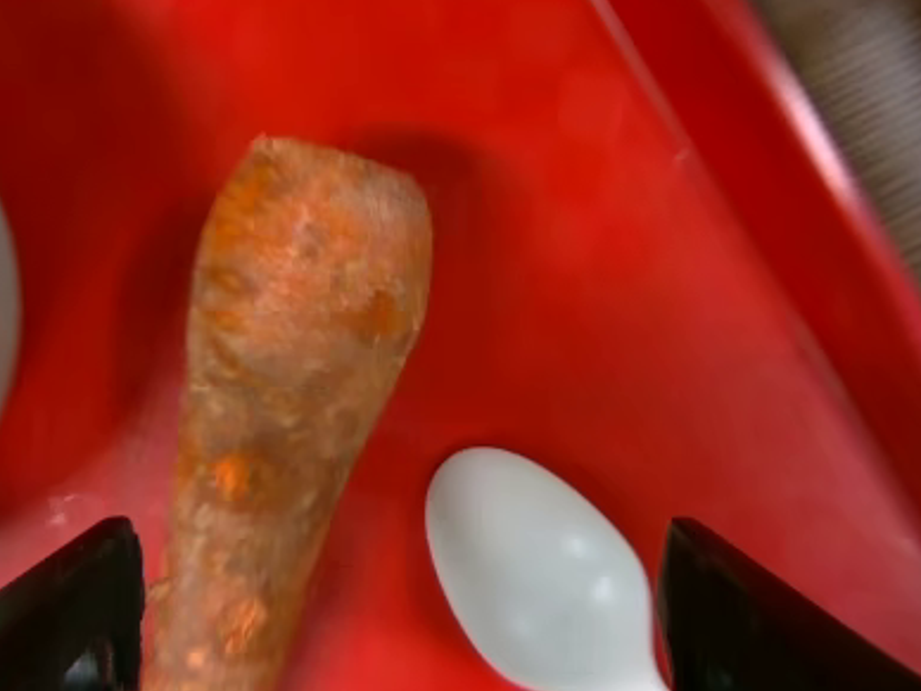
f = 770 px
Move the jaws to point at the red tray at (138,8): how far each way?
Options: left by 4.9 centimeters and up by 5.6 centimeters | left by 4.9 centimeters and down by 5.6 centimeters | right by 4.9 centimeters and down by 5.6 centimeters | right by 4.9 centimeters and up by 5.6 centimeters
left by 4.9 centimeters and up by 5.6 centimeters

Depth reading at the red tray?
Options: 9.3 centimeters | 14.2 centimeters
14.2 centimeters

